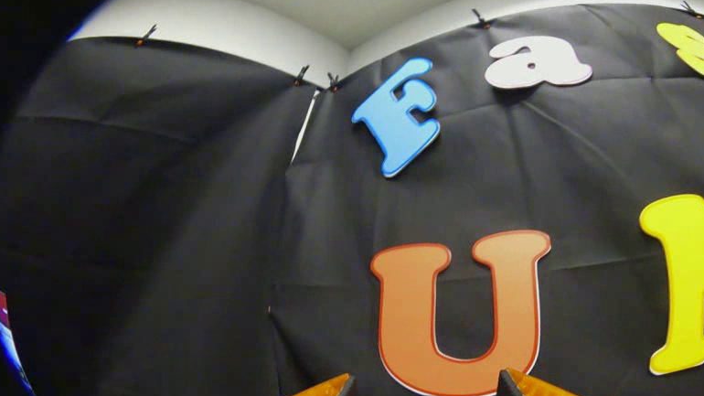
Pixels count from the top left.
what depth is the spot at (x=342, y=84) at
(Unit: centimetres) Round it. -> 91 centimetres
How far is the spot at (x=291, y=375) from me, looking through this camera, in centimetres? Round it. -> 49 centimetres
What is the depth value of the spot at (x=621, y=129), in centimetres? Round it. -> 30 centimetres
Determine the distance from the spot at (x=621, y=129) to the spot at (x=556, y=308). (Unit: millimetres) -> 340 millimetres
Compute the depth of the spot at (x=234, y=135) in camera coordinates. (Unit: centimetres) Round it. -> 76 centimetres
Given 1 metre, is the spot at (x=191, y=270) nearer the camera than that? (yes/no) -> yes
